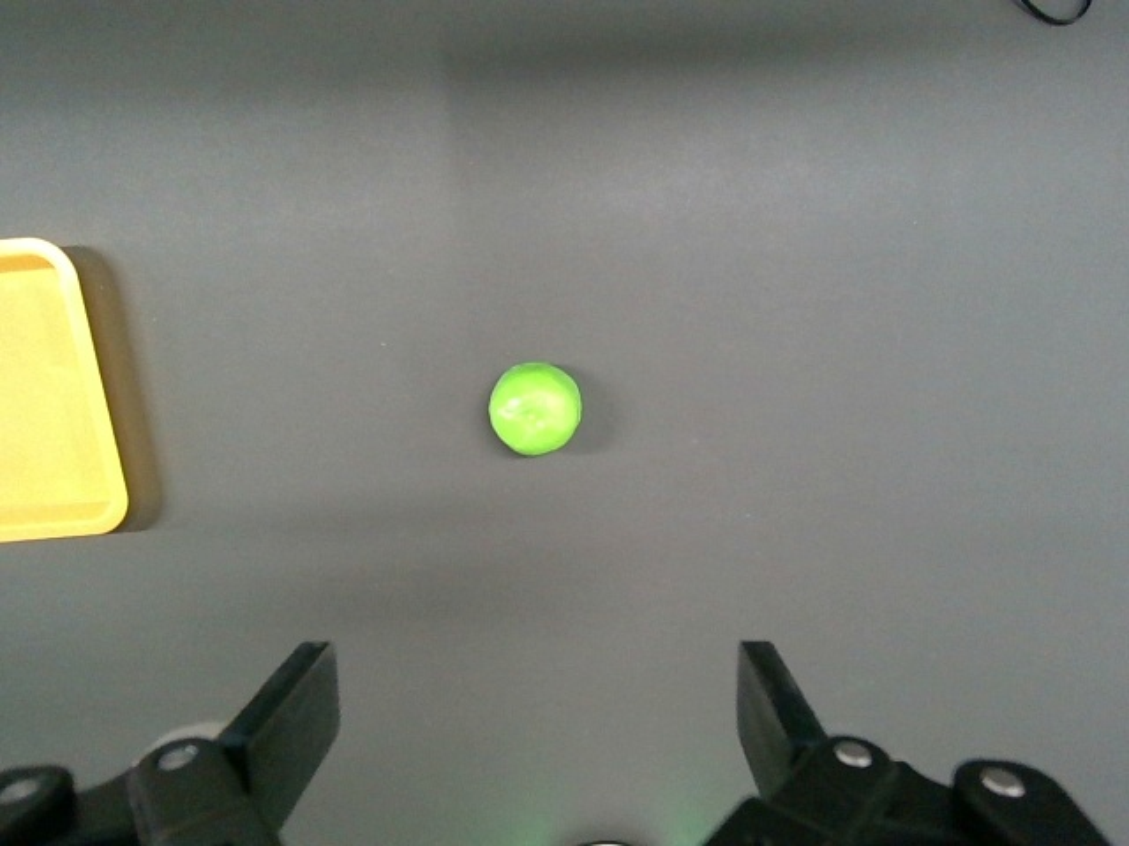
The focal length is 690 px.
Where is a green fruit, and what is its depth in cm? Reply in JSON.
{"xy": [535, 400], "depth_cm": 54.5}
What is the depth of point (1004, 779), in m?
0.10
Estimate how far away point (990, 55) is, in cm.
55.5
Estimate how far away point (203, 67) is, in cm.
57.1
